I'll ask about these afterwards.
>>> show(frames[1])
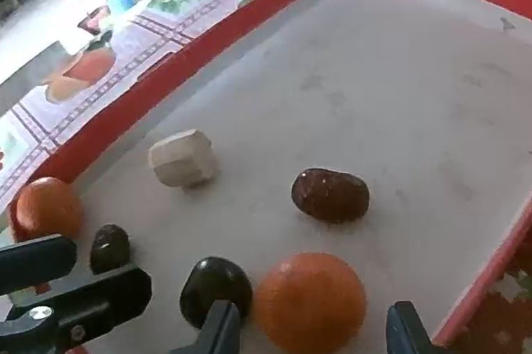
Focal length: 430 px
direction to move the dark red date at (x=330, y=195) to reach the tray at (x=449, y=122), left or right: right
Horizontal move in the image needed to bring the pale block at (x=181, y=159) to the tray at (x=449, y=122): right.
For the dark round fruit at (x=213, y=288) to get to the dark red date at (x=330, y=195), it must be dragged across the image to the right.
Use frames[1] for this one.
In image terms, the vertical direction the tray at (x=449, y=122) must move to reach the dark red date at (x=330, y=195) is down.
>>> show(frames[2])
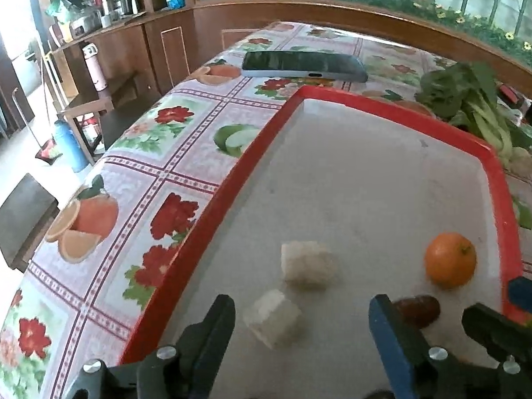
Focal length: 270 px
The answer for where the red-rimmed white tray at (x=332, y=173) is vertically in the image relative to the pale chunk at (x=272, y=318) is up.
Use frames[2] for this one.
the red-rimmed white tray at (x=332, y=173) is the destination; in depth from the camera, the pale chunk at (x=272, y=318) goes farther
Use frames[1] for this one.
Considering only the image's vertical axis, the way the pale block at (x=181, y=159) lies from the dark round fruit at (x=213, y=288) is up.
